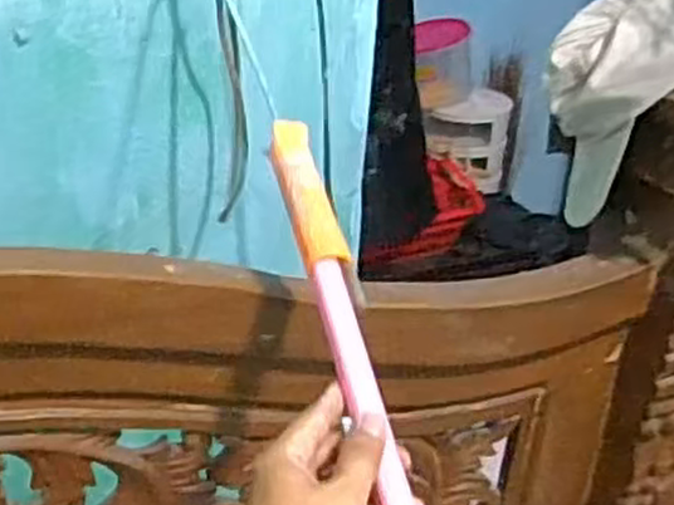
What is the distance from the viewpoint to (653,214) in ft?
2.592

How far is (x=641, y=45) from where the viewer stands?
0.745 meters

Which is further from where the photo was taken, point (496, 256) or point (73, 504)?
point (496, 256)

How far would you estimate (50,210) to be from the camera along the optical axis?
1098mm

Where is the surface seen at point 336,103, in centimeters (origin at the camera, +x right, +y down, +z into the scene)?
(-0.6, -19.7, 119.8)

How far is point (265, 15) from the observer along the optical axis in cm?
108.6

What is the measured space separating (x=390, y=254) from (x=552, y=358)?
150.1 cm

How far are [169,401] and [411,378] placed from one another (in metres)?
0.230

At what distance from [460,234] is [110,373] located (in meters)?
1.835

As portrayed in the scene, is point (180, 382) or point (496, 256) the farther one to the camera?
point (496, 256)

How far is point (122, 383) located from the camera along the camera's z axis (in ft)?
2.114

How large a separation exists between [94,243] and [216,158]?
19.4 centimetres

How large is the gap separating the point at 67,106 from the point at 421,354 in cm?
54.0

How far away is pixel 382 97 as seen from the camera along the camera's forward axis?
7.329 ft

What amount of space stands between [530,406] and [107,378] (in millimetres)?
409

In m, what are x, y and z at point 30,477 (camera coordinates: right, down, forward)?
(-0.236, 0.175, 0.666)

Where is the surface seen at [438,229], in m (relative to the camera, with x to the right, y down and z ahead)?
(0.245, -0.061, 2.382)

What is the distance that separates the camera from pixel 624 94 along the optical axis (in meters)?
0.748

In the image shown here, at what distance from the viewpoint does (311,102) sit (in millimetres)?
1118

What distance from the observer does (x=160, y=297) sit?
2.001ft
